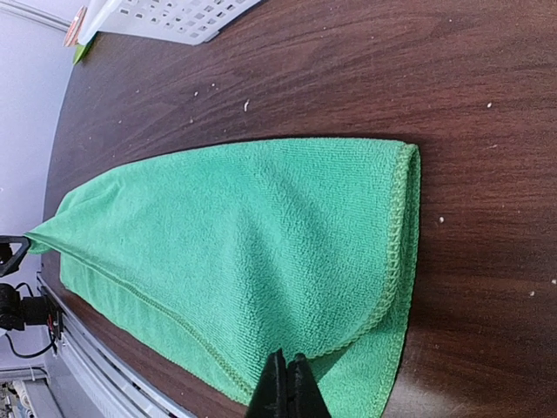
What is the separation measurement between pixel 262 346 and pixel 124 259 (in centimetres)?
19.1

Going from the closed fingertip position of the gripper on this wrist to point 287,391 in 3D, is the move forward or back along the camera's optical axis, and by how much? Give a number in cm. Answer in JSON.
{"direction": "back", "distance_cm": 2.3}

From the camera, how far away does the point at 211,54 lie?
0.229 metres

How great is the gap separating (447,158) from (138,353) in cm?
31.1

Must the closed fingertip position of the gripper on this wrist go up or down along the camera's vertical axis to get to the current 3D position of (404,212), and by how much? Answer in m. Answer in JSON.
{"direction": "up", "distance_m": 0.052}

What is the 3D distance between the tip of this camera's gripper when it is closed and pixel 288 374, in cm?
1.6

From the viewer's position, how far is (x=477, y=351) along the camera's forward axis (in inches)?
4.02

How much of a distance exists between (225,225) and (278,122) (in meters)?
0.071

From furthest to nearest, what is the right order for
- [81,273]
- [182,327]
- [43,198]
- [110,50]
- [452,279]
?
[43,198], [110,50], [81,273], [182,327], [452,279]

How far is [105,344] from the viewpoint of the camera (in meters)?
0.301

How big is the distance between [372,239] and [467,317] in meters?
0.059

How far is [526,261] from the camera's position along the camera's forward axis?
0.096 m

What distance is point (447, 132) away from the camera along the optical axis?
0.399ft

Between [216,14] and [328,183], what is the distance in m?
0.168

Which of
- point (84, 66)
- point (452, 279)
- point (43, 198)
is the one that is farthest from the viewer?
point (43, 198)

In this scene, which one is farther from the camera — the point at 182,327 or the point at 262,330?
the point at 182,327

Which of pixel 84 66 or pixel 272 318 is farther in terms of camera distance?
pixel 84 66

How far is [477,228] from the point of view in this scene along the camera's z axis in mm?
110

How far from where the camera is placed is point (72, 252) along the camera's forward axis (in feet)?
1.029

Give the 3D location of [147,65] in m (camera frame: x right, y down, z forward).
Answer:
(-0.163, -0.171, 0.303)

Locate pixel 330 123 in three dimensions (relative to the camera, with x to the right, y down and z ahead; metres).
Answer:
(0.026, -0.047, 0.158)

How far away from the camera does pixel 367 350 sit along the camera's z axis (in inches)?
4.98

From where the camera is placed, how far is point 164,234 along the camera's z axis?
0.218 metres

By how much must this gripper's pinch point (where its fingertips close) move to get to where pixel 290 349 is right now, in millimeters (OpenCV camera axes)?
(2, 9, 30)

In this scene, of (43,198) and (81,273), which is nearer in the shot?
(81,273)

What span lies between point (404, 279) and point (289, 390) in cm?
7.6

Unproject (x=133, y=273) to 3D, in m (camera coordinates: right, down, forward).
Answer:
(-0.135, 0.059, 0.239)
